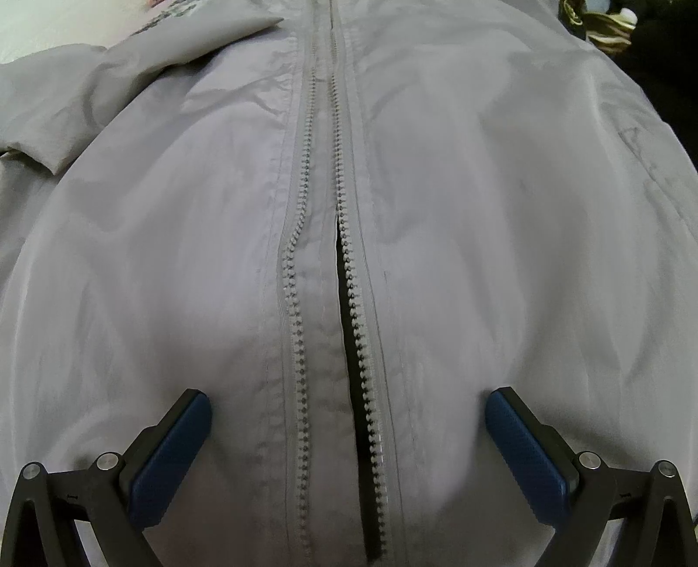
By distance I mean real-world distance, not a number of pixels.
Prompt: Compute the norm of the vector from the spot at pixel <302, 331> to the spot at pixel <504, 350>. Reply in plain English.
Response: They're about 95 mm apart.

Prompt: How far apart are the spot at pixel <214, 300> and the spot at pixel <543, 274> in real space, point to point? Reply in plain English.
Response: Estimated: 175 mm.

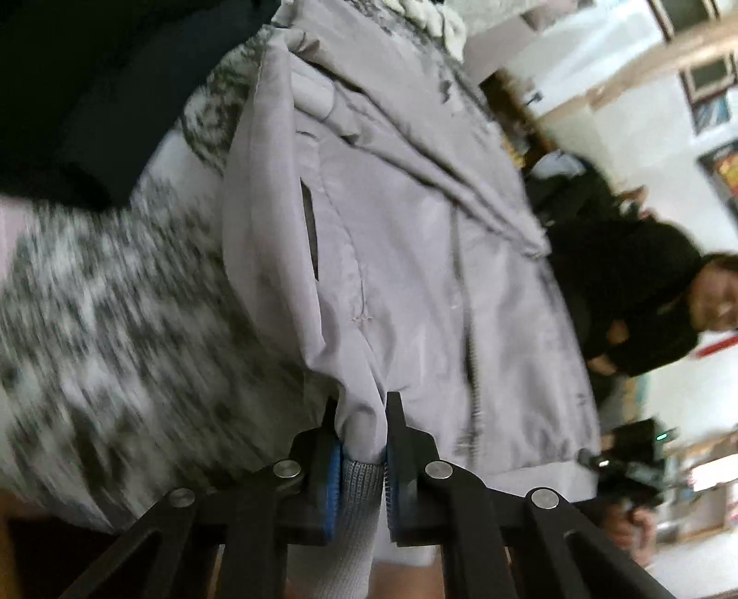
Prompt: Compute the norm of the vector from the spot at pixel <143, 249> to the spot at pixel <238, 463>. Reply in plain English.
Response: They're about 140 mm apart.

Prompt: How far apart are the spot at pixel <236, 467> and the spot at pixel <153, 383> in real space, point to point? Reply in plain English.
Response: Estimated: 67 mm.

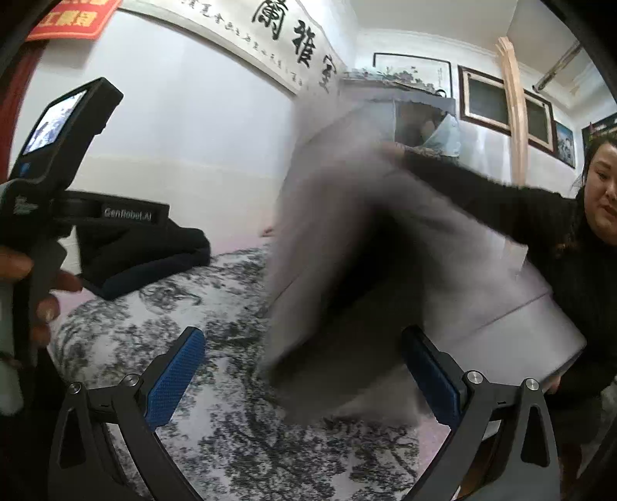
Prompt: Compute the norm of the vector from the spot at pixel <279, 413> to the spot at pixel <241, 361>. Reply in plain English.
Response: They're about 97 mm apart.

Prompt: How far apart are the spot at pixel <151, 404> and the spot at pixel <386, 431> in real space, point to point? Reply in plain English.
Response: Estimated: 249 mm.

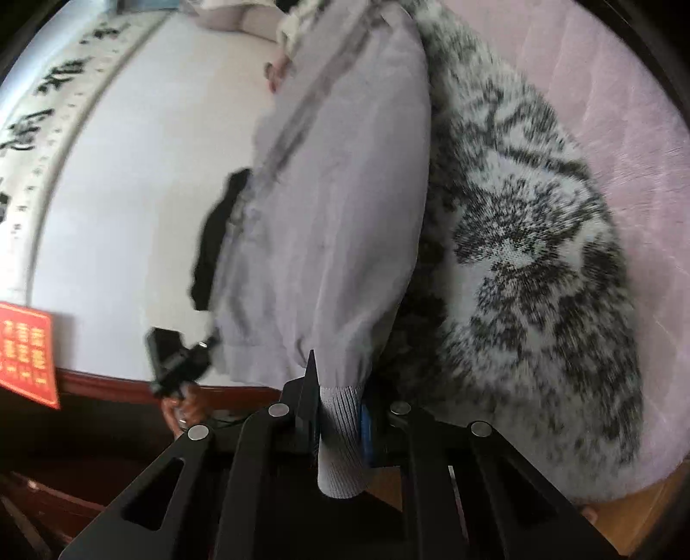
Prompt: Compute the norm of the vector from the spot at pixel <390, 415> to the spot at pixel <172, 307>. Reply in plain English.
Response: They're about 832 mm apart.

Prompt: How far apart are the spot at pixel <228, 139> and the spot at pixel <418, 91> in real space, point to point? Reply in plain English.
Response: Estimated: 920 mm.

